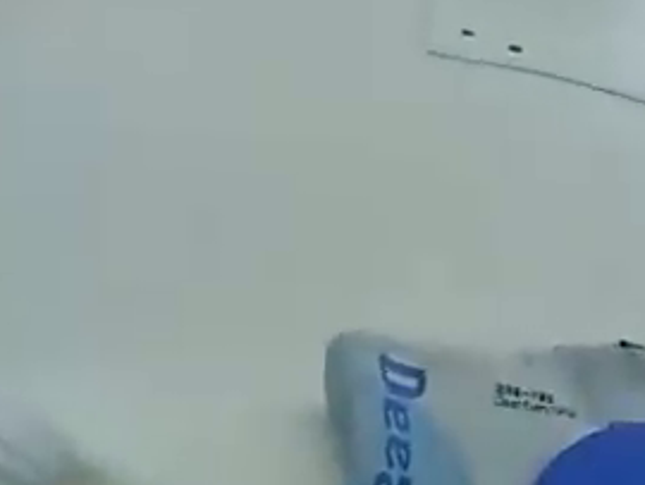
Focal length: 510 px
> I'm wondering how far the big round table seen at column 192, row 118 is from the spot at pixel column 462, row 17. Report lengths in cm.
21.3 cm
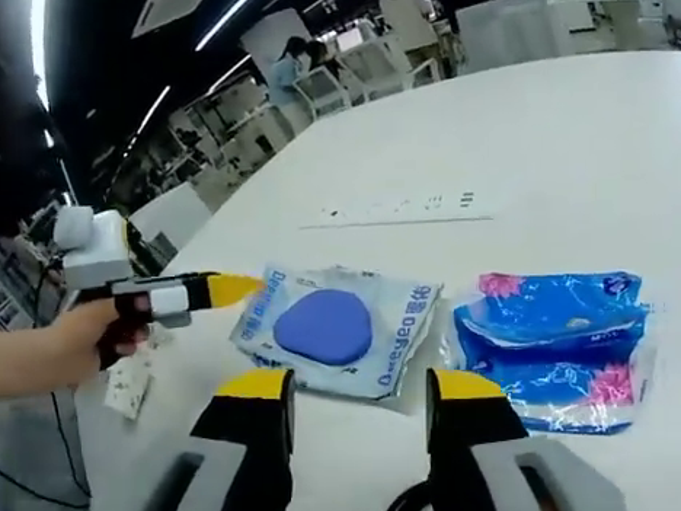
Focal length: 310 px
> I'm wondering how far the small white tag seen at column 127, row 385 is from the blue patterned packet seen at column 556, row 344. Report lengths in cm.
46.7 cm
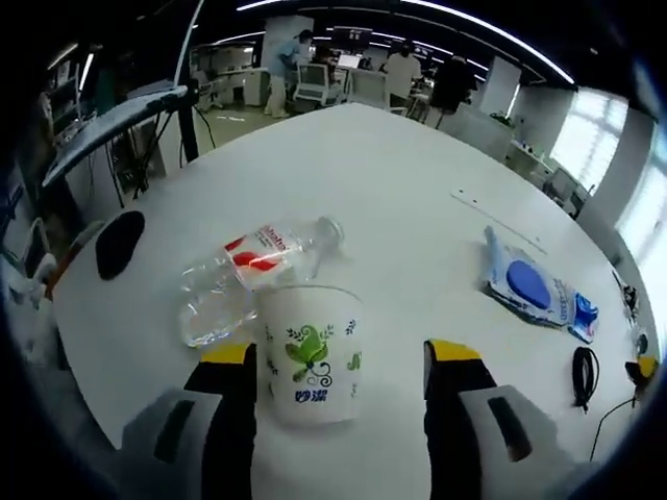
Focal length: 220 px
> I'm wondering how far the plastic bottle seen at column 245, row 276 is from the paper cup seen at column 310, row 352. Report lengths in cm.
6.8 cm
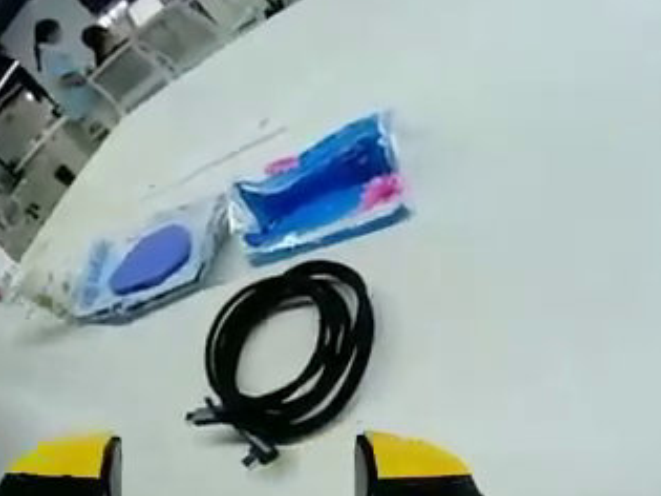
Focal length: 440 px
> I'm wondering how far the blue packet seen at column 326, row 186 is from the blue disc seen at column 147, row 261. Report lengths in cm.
20.0 cm
